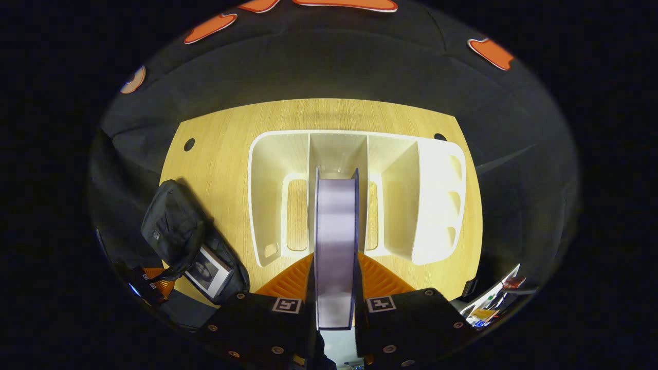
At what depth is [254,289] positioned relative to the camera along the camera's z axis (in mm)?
320

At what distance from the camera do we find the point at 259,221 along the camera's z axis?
0.781ft

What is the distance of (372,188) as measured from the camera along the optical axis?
1.236ft

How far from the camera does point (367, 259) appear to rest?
12.7 centimetres

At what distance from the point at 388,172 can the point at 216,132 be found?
21.07 inches

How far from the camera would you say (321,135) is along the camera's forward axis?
0.216m

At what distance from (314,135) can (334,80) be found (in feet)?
0.805

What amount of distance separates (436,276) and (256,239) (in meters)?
0.445

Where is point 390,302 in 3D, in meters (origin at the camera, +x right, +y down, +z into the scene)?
(0.031, 0.064, 0.061)

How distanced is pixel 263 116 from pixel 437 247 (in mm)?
562

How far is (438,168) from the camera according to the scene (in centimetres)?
22.2

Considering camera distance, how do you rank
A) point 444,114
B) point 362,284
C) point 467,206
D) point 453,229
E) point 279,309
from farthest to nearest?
point 444,114 > point 467,206 > point 453,229 > point 362,284 > point 279,309

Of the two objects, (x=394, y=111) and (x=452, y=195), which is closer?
(x=452, y=195)

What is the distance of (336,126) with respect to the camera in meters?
0.411

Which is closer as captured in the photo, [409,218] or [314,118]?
[409,218]

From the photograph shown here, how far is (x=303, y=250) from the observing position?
34.0 cm

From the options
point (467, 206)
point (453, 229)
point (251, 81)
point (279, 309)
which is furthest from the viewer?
point (467, 206)

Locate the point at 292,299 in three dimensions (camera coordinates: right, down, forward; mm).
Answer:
(-20, 66, 68)

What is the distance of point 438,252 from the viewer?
8.60 inches

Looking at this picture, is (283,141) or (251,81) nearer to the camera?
(283,141)

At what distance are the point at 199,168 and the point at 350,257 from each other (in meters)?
0.518

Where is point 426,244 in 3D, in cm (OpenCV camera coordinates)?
(15.4, 10.0, 21.9)

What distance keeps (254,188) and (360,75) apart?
1.169ft
